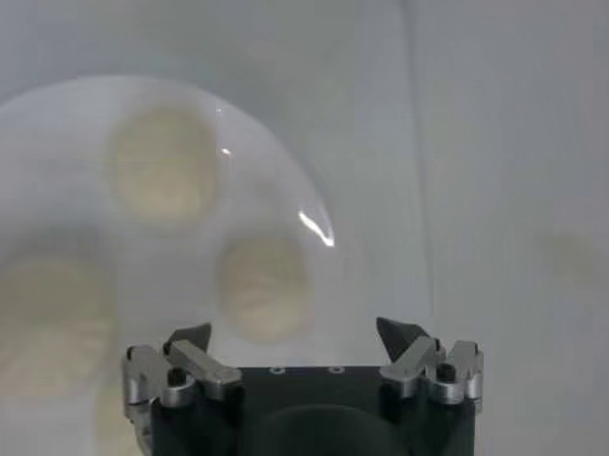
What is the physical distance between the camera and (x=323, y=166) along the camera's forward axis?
0.41 metres

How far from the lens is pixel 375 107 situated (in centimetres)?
47.2

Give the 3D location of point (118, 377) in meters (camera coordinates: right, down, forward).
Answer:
(-0.125, 0.101, 0.264)

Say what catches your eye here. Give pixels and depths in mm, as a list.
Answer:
- baozi [266,288]: 343 mm

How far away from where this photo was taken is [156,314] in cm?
28.6

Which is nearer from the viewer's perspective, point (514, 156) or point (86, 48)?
point (86, 48)

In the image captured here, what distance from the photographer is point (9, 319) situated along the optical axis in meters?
0.23

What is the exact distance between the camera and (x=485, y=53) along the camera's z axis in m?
0.46

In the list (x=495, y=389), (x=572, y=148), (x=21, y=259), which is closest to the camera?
(x=21, y=259)

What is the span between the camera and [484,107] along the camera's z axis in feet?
1.52

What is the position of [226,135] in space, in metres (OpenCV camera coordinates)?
(-0.062, -0.073, 0.321)

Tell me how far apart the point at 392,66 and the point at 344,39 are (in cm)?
7.9

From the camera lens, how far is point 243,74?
1.202 feet

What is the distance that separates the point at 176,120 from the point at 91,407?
20.5cm

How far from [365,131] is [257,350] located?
0.859 feet

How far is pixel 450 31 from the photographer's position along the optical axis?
1.630 ft

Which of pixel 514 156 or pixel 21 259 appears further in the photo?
pixel 514 156

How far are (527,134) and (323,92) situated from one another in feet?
0.69
